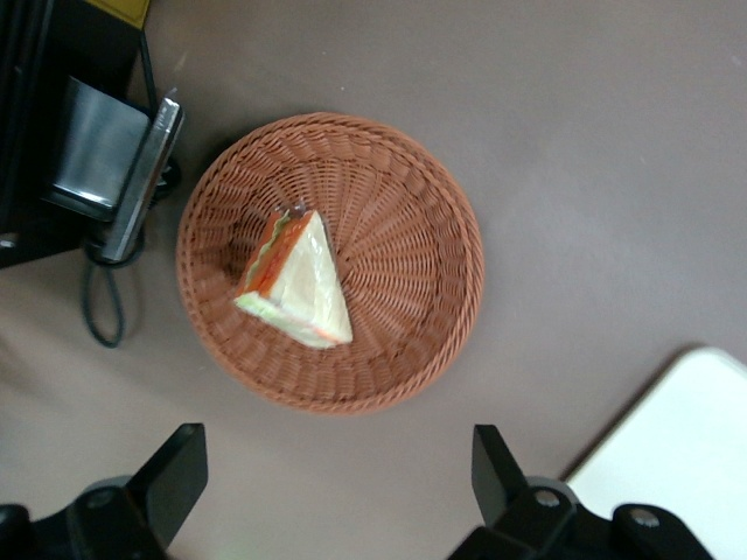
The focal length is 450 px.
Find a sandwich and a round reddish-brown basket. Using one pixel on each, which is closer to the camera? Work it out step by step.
Sandwich: at (297, 281), depth ≈ 38.5 cm
Round reddish-brown basket: at (409, 337), depth ≈ 48.5 cm
Compare the depths: 38.5 < 48.5
Answer: sandwich
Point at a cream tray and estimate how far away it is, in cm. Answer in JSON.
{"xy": [689, 454], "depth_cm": 51.7}
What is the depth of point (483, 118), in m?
0.435
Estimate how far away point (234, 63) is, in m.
0.432
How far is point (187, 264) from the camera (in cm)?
43.2
